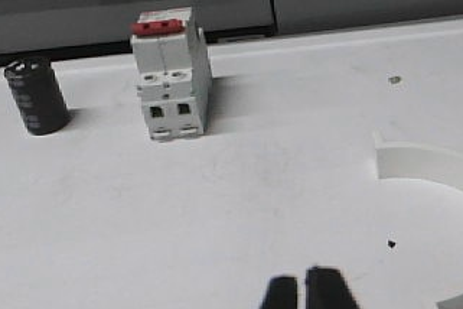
Prompt: How long does the cylinder measure from end to end? Use cm. Digits only.
Response: 5.2

Prompt: Could a parallel gripper set to 1 cm close around the cylinder? Write 1 for yes and 0 for no.
Response: 0

Prompt: Using depth, how far is the switch located at (170, 75) from the cylinder located at (35, 97)? Use cm. Digits only.
Response: 9.8

Prompt: How far is the switch from where the picture was taken? Use cm. Digits only.
Response: 44.7

